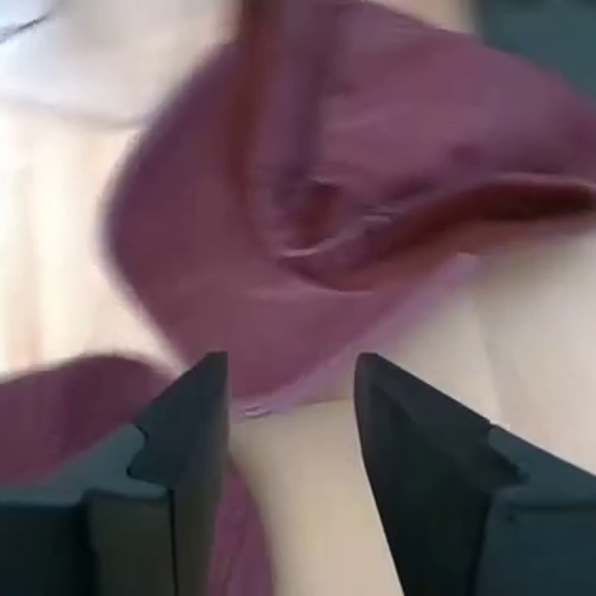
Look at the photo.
How far off is the soft maroon fabric hat located at <30, 421> from whoever took this picture? [mm] Just the number. 245
How far should the hand move laterally to line up with the soft maroon fabric hat located at <30, 421>? [mm] Just the number. Use signs: + is right. -107
